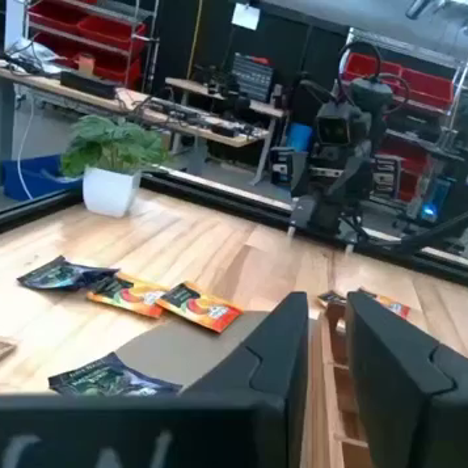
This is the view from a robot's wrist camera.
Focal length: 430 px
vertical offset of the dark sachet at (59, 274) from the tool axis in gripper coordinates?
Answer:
125 millimeters down
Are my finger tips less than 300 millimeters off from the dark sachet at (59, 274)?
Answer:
no
